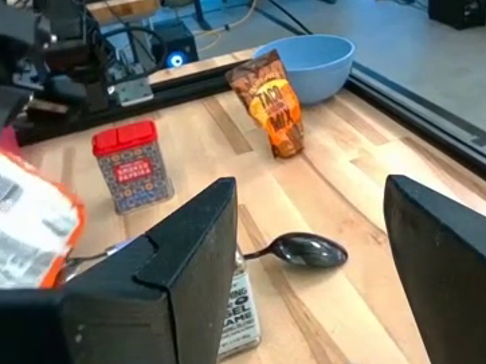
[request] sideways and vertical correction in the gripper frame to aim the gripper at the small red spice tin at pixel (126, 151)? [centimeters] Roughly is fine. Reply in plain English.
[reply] To center the small red spice tin at pixel (126, 151) on the tool axis, the gripper moves 17 cm to the left and 13 cm down.
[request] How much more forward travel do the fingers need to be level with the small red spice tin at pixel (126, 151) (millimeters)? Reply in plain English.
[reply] Along where the gripper points, the separation between its tips and the small red spice tin at pixel (126, 151) is 311 mm.
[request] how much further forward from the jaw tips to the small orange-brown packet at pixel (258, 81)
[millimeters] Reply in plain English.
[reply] Measured along the approach axis, the fingertips are short of the small orange-brown packet at pixel (258, 81) by 400 mm.
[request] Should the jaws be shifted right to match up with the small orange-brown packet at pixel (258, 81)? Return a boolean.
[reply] False
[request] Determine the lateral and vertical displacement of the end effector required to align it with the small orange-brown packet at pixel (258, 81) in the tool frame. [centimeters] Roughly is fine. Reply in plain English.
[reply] Aligning the claw with the small orange-brown packet at pixel (258, 81) in the tool frame takes 3 cm to the left and 8 cm down.
